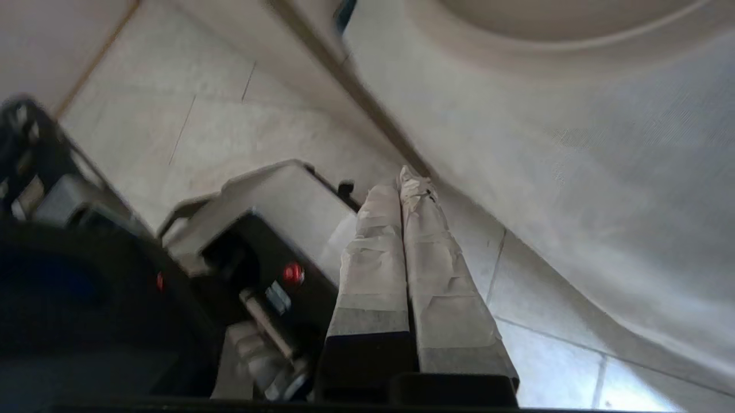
> How far is the tiled floor near column 240, row 126 from where the picture was taken? (Unit: m) Just the number.
0.995
> How far is the surface at column 292, row 119 from where the picture was taken? (Unit: m) Just the number.
0.933
> How far is the surface at column 506, row 186 from where the picture was taken? (Unit: m) Just the number.
0.259
> How far is the surface at column 693, row 193 from where the picture was taken? (Unit: m) Just the number.
0.174
> How far is the surface at column 205, row 98 from where the picture was taken? (Unit: m) Just the number.
1.076
> How far is the surface at column 624, row 80 from where the picture was taken? (Unit: m) Just the number.
0.191
